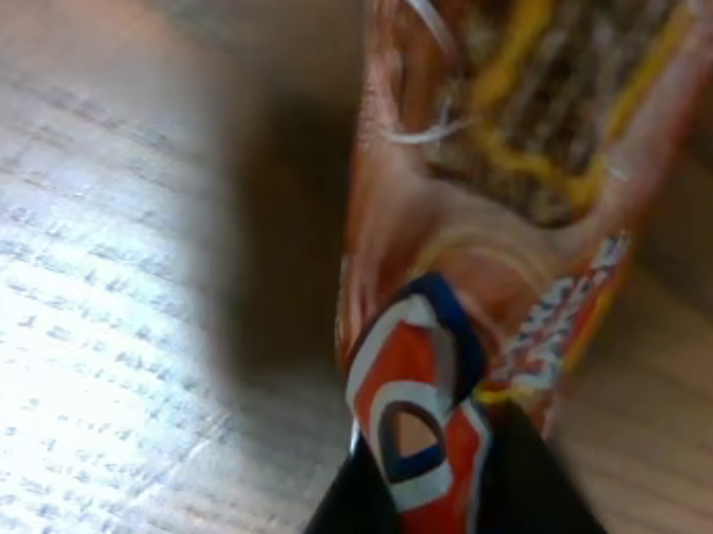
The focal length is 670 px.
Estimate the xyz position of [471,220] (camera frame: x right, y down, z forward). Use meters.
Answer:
(0.013, -0.005, 0.075)

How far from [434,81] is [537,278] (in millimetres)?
26

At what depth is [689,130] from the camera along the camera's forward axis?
8.8cm

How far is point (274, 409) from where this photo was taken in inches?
3.92

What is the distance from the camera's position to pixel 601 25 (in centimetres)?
7.1

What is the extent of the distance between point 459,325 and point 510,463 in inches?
0.63

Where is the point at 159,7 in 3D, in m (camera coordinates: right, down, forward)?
(-0.023, -0.030, 0.079)

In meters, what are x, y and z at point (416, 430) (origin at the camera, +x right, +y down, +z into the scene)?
(0.007, 0.018, 0.074)

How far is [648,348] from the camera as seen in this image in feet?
0.331

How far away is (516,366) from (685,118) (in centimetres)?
4.1

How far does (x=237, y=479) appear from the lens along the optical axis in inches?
4.08

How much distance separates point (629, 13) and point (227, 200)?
0.178ft

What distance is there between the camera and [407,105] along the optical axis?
2.93 inches

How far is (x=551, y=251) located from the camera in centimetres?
7.8

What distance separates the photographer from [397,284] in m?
0.076

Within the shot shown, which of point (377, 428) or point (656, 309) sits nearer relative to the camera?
point (377, 428)

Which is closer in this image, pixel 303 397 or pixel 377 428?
pixel 377 428

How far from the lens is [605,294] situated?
0.306 feet

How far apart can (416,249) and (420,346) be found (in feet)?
0.035

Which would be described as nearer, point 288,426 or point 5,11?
point 5,11

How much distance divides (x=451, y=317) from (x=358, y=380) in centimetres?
1.3
